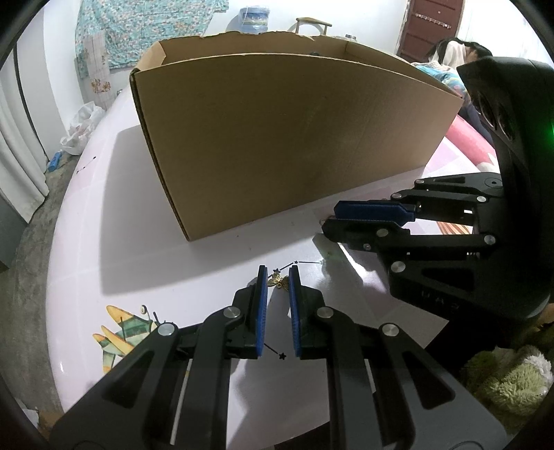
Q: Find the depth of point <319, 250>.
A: 14.6 centimeters
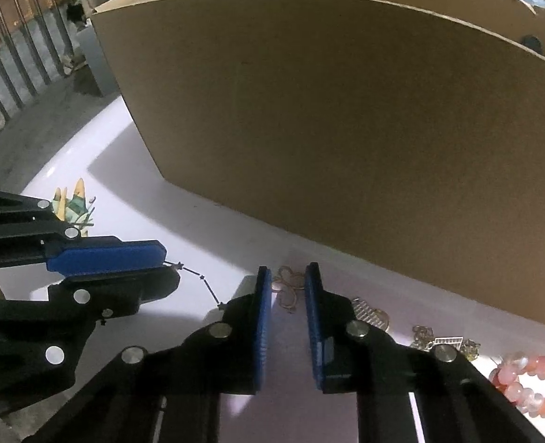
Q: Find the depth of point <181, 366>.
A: 6.6 centimeters
